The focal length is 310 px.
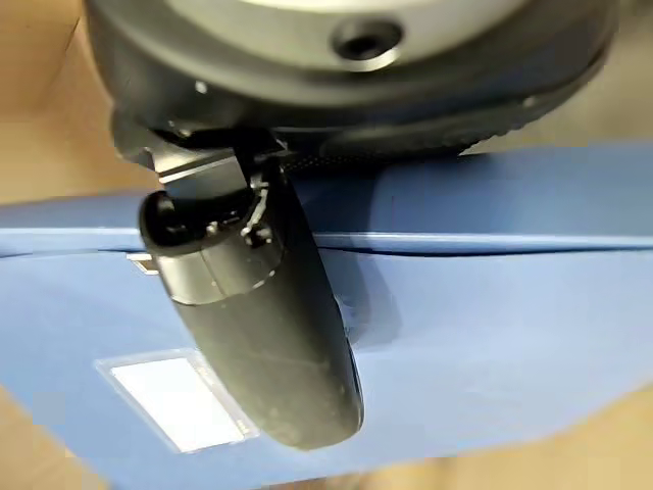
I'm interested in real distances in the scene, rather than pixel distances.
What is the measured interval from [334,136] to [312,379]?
5.6 centimetres

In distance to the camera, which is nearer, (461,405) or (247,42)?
(247,42)

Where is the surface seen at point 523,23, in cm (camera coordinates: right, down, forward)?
(2.6, -3.1, 4.1)

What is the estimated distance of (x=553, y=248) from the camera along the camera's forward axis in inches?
3.25

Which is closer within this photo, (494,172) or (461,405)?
(494,172)

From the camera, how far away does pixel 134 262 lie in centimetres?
10.2

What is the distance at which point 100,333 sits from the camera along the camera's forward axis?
0.126m

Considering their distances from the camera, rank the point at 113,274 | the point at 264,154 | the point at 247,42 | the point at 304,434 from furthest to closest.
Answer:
the point at 113,274 → the point at 304,434 → the point at 264,154 → the point at 247,42

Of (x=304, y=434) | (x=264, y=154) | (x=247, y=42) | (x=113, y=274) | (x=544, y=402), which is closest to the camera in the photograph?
(x=247, y=42)

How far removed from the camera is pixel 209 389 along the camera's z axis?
148mm

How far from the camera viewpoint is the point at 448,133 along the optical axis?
0.208 ft

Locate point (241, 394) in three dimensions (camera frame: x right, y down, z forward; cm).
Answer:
(-2.1, 3.5, 7.8)

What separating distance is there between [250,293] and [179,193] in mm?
25

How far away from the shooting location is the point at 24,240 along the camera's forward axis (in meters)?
0.105

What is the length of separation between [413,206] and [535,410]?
132 millimetres

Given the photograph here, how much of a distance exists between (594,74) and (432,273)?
0.186 ft

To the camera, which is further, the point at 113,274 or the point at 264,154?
the point at 113,274

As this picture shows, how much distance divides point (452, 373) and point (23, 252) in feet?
0.557

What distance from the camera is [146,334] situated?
12.4 centimetres

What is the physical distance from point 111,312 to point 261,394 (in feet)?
0.257

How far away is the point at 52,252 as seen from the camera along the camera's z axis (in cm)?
10.5

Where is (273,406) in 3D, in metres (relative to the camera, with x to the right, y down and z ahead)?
(-0.013, 0.039, 0.079)

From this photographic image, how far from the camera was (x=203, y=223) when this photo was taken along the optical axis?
65 mm
